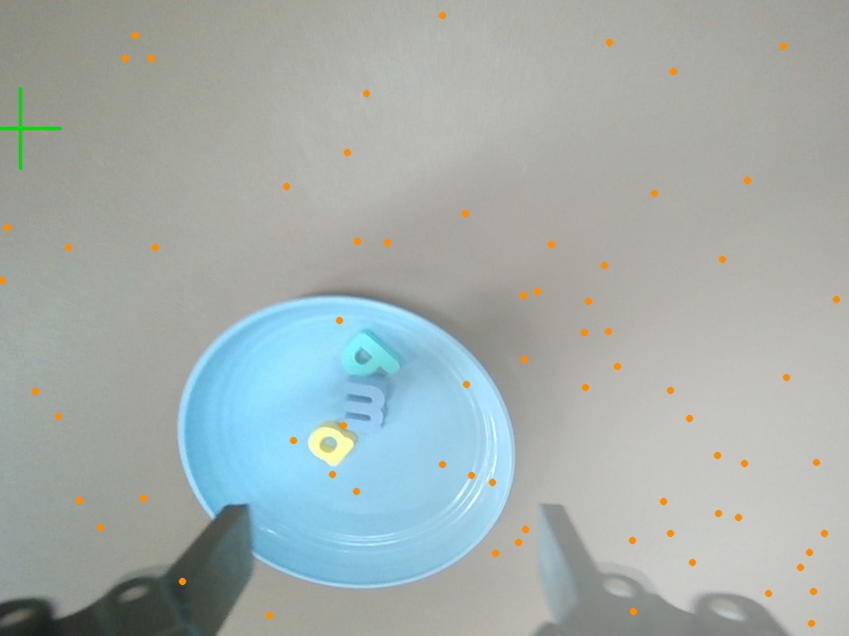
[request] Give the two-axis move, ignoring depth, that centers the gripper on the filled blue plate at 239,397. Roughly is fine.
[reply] 10 cm left, then 1 cm up
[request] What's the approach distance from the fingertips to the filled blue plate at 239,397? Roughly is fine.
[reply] approximately 14 cm
